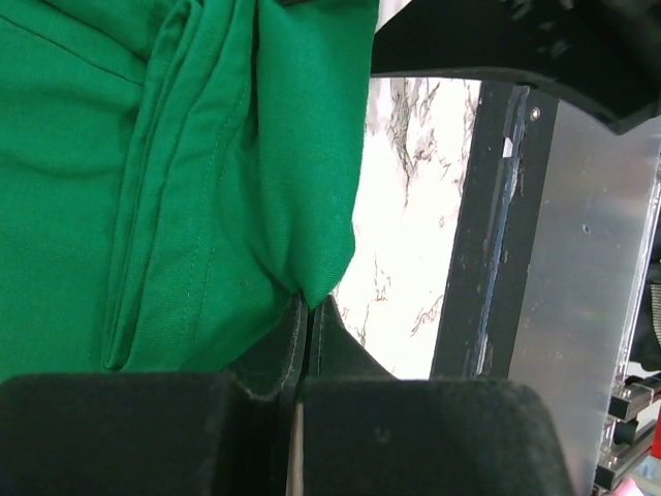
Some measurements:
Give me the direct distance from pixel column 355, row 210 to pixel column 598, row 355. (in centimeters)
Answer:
~53.1 cm
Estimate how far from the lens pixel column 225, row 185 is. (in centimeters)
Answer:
~15.6 cm
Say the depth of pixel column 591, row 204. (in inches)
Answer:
~18.2 in
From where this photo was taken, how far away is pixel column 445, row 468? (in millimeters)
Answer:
~29 mm
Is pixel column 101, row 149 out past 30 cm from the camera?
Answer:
nope
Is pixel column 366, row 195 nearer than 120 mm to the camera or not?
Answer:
nope
